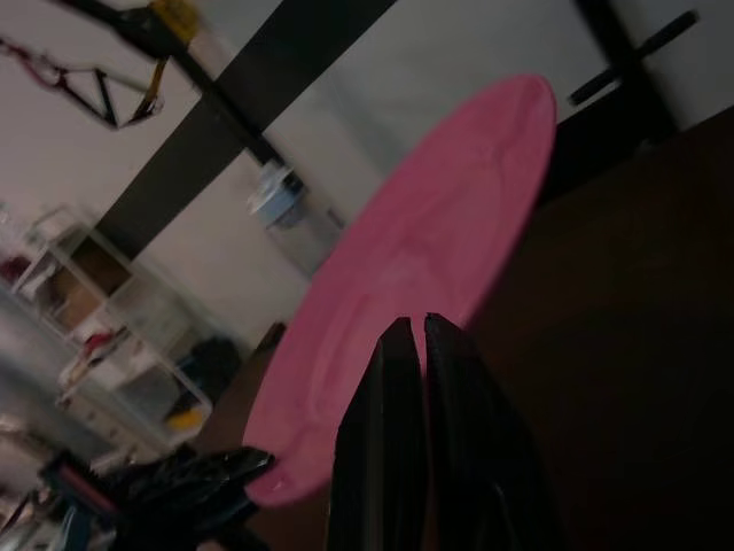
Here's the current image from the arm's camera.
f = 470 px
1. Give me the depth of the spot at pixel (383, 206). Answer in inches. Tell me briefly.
10.1 inches.
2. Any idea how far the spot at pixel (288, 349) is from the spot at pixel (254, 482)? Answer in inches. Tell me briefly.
Approximately 3.6 inches.
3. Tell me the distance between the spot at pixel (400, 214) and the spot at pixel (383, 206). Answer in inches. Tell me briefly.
It's about 0.7 inches.
